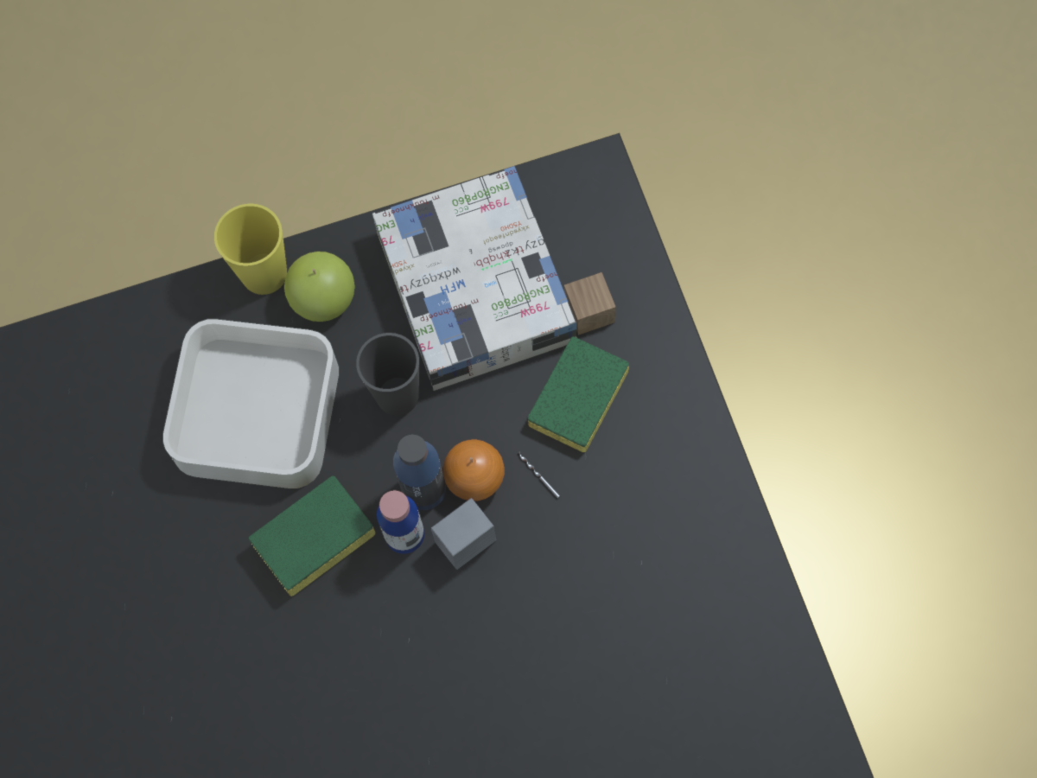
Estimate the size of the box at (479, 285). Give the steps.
True size ~ 21.4 cm
Endpoints: (444, 189), (508, 365)
Apparent size = sqrt((508 - 444)**2 + (365 - 189)**2) = 187 px
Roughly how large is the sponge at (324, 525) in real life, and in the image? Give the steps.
True size ~ 11.5 cm
Endpoints: (269, 567), (355, 503)
Apparent size = sqrt((355 - 269)**2 + (567 - 503)**2) = 107 px
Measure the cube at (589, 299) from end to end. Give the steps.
True size ~ 5.7 cm
Endpoints: (582, 278), (599, 327)
Apparent size = sqrt((599 - 582)**2 + (327 - 278)**2) = 52 px
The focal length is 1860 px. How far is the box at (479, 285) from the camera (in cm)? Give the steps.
Distance from the camera = focal length * true size / apparent size = 1860 * 21.4 / 187 = 212.9 cm
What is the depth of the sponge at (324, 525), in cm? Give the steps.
Distance from the camera = focal length * true size / apparent size = 1860 * 11.5 / 107 = 199.9 cm
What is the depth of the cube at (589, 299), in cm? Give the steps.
Distance from the camera = focal length * true size / apparent size = 1860 * 5.7 / 52 = 203.9 cm
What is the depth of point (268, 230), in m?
2.092
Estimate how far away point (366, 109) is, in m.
2.962
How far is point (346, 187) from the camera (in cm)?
291.5
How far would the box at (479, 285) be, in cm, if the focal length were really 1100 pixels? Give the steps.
Distance from the camera = focal length * true size / apparent size = 1100 * 21.4 / 187 = 125.9 cm
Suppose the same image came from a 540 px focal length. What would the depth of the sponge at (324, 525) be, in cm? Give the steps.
Distance from the camera = focal length * true size / apparent size = 540 * 11.5 / 107 = 58.0 cm
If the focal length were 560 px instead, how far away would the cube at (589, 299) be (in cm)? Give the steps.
Distance from the camera = focal length * true size / apparent size = 560 * 5.7 / 52 = 61.4 cm
